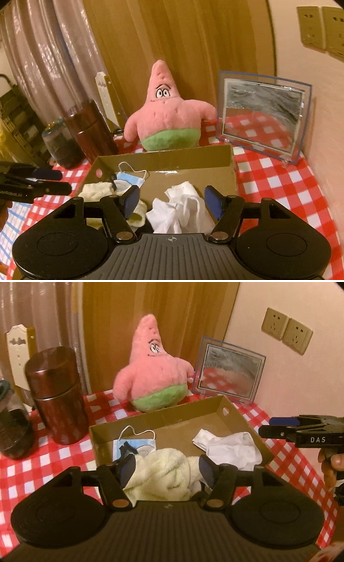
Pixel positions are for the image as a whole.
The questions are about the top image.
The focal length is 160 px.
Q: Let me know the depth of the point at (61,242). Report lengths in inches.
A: I'd estimate 1.5 inches.
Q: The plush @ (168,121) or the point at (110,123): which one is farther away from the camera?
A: I'd go with the point at (110,123).
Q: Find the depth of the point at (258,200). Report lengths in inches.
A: I'd estimate 10.3 inches.
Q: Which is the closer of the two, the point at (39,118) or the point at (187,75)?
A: Should be the point at (187,75).
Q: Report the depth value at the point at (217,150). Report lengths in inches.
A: The point at (217,150) sits about 12.8 inches away.
